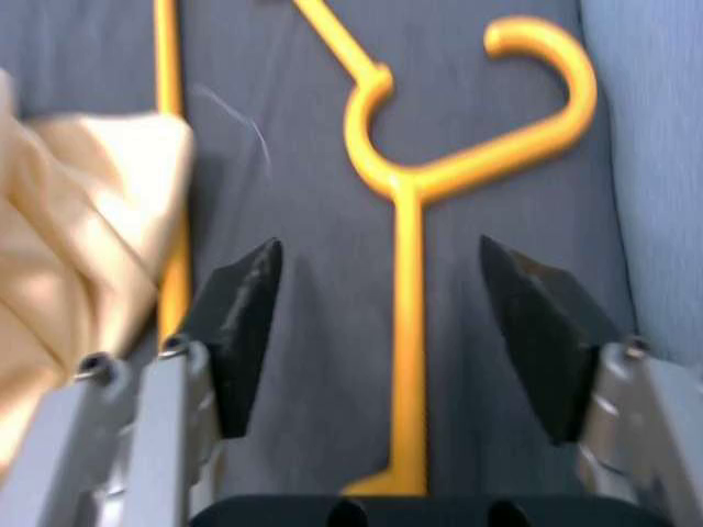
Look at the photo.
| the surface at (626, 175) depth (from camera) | 0.14 meters |
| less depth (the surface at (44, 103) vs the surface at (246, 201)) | the surface at (246, 201) |
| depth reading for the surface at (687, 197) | 0.11 meters |
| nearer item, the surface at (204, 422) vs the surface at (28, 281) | the surface at (204, 422) |
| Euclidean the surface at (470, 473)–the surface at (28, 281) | 0.17 meters |
